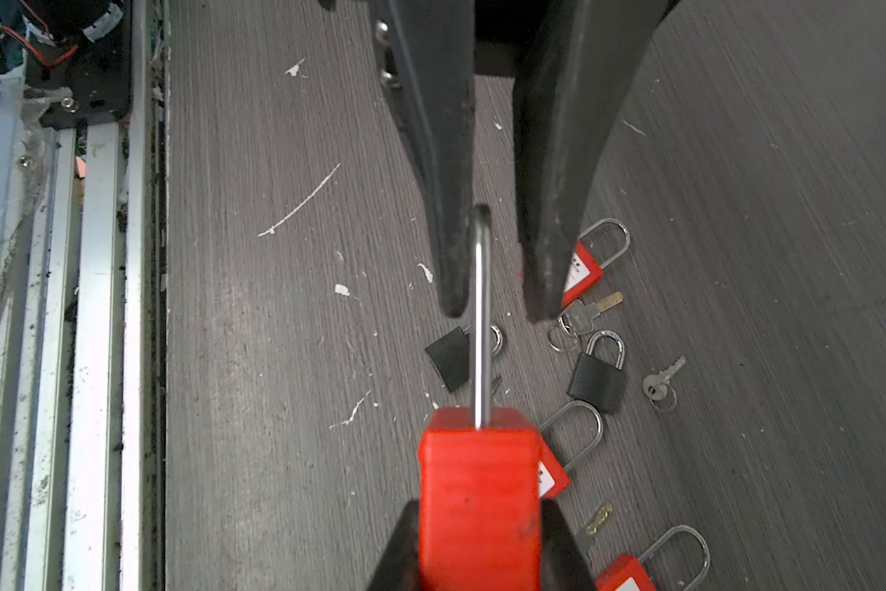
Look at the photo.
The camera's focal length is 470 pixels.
how far ahead along the gripper direction is the black padlock @ (x=601, y=379)
Answer in meters. Roughly is fine.
Answer:
0.18 metres
Distance of the small key @ (x=577, y=317) from the gripper fingertips (meters)? Roughly is fine.
Answer:
0.26 metres
how far is the black padlock @ (x=601, y=379) off the gripper centerline, left or right (meters)? Roughly is fine.
Answer:
0.08 metres right
